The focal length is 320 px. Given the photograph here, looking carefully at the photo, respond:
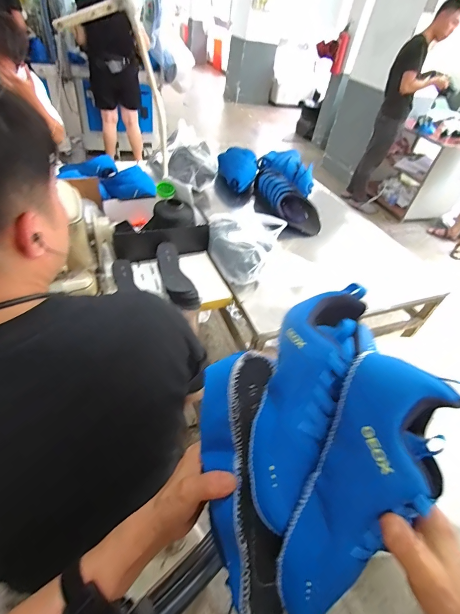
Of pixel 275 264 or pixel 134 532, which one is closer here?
pixel 134 532

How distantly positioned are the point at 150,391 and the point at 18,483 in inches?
7.46

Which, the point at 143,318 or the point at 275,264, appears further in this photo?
the point at 275,264

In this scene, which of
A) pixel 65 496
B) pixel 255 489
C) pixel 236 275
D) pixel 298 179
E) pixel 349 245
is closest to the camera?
pixel 255 489

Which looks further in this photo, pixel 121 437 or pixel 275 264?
pixel 275 264

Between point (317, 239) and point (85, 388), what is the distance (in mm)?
2597

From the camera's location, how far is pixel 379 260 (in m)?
2.50

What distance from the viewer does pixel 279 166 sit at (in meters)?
1.64

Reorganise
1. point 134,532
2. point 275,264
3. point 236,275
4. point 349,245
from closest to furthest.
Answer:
1. point 134,532
2. point 236,275
3. point 275,264
4. point 349,245

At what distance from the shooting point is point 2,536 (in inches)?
15.20

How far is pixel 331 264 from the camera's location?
100.43 inches

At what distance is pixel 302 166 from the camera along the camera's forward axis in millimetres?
1653

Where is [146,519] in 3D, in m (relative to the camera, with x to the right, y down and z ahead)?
(-0.085, 0.215, 0.331)

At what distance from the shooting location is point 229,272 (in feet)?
3.36

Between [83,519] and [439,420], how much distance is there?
4.966 feet

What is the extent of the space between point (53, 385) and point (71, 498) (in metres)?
0.16

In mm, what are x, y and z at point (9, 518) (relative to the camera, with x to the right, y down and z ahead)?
(-270, 258, 393)

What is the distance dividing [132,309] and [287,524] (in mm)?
297

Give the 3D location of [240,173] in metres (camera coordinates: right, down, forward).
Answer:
(0.052, -0.636, 1.490)

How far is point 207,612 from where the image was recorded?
42.77 inches

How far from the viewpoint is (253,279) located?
3.507 feet

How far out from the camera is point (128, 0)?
79.4cm

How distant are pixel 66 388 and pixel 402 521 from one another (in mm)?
382
